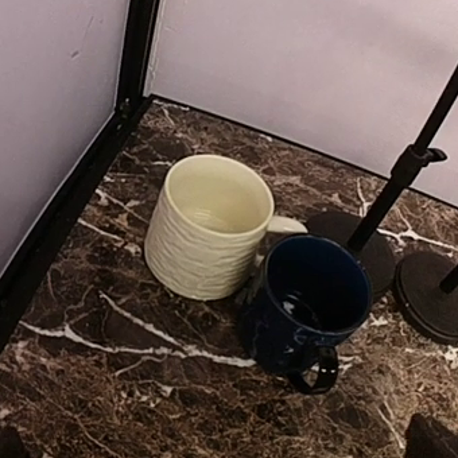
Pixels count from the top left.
> In image terms, which way, right or left, should the gripper shift to go from the cream mug at (x=183, y=255) over to the blue mug at (x=306, y=299)?
right
> Project the centers of the cream mug at (x=183, y=255) and the blue mug at (x=306, y=299) onto the image's horizontal axis. Which end of the resulting interval, left or right, comes from the cream mug at (x=183, y=255)?
left
